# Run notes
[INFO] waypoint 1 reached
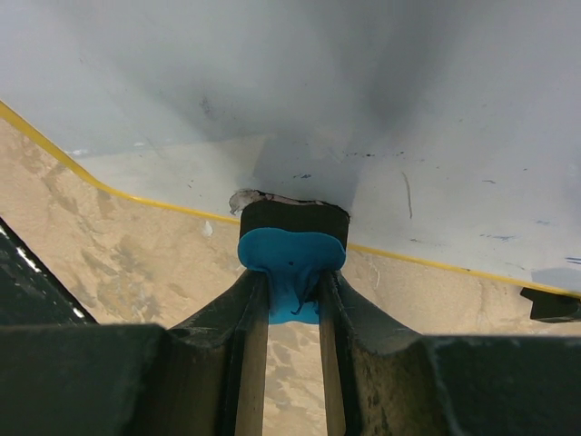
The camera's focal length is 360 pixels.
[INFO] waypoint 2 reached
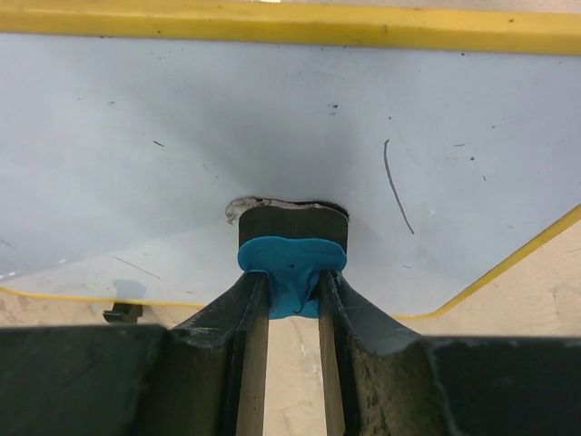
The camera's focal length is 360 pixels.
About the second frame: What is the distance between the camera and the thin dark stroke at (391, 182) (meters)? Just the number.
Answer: 0.117
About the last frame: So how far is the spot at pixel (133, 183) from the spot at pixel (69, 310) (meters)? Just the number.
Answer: 0.212
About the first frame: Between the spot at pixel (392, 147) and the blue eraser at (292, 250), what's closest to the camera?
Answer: spot at pixel (392, 147)
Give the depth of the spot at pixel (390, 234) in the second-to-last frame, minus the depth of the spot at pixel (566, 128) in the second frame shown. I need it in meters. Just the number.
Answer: 0.041
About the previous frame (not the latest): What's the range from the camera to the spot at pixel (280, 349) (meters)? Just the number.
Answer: 0.235
